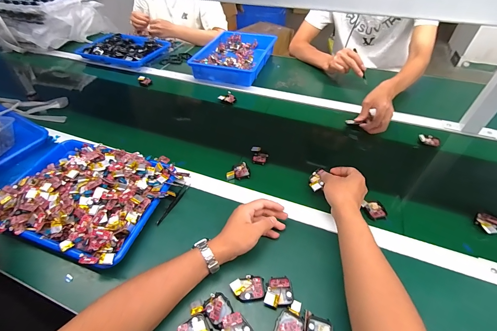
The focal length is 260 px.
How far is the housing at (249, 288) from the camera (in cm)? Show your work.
Endpoints: (230, 288), (264, 288)
Physical size ~ 5.6 cm
Apparent size = 264 - 230 = 34 px
Depth = focal length * physical size / apparent size = 260 * 5.6 / 34 = 42.8 cm
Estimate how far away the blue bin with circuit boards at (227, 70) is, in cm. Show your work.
Endpoints: (187, 62), (276, 36)
Physical size ~ 36.4 cm
Apparent size = sqrt((276 - 187)**2 + (62 - 36)**2) = 93 px
Depth = focal length * physical size / apparent size = 260 * 36.4 / 93 = 101.8 cm
